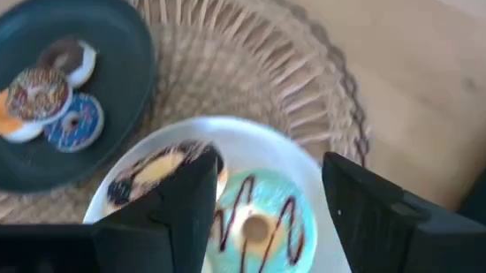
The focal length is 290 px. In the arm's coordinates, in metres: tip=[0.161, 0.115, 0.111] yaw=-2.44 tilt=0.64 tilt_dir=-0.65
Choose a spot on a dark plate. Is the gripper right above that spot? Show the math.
Dark plate: at (80, 11)
Spot straight below the gripper: (285, 176)
Gap right in the image ~ -0.197 m
Gap up in the image ~ 0.160 m
Image right, in the arm's axes = (cos(yaw), sin(yaw)) = (cos(-2.44), sin(-2.44)) = (-0.764, -0.645)
Image up, in the arm's axes = (-sin(yaw), cos(yaw)) = (0.645, -0.764)
Move = gap right * image right + gap up * image up = -0.197 * (-0.764, -0.645) + 0.160 * (0.645, -0.764) = (0.254, 0.005) m
Goal = tip + move = (0.161, 0.115) + (0.254, 0.005) = (0.415, 0.120) m
Length of the move = sqrt(0.254**2 + 0.005**2) = 0.254 m
Lined up (within 0.02 m)? 0.254 >= 0.02, so no
